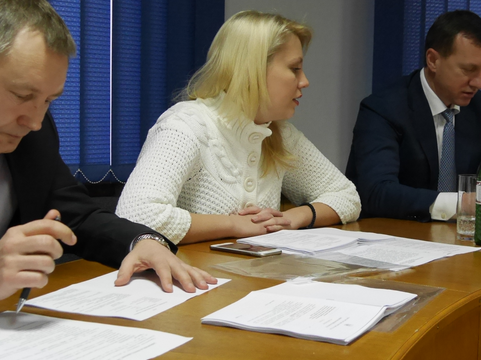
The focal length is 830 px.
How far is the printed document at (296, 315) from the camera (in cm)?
121.2
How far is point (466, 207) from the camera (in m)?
1.885
